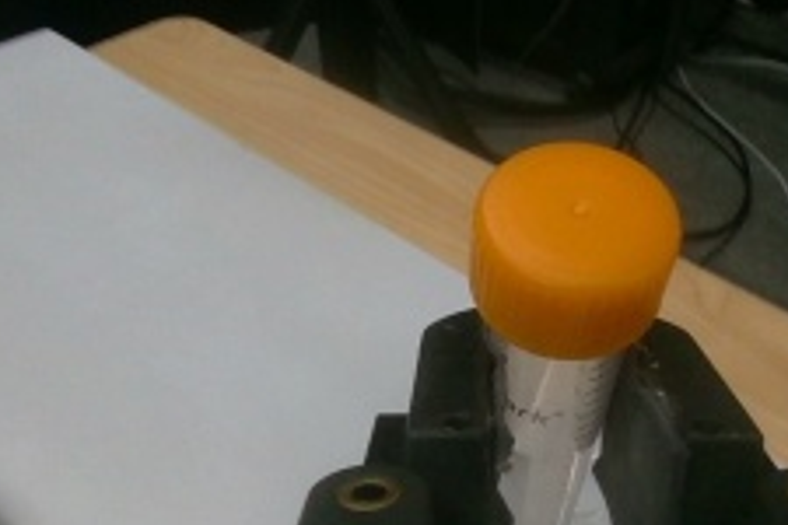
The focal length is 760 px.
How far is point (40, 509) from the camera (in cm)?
25.6
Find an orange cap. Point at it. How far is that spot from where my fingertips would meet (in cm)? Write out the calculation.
Where the fingertips would meet: pixel (535, 379), depth: about 11.2 cm
Orange cap: pixel (576, 236), depth: about 6.0 cm
Ahead = object depth - fingertip depth = 6.0 - 11.2 = -5.2 cm
Right of the fingertips: about -0.1 cm
Down from the fingertips: about -1.4 cm
Straight-line distance = sqrt(ahead^2 + right^2 + down^2) = sqrt((-5.2)^2 + (-0.1)^2 + (-1.4)^2) = 5.4 cm
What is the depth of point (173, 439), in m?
0.276
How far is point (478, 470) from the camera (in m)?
0.075
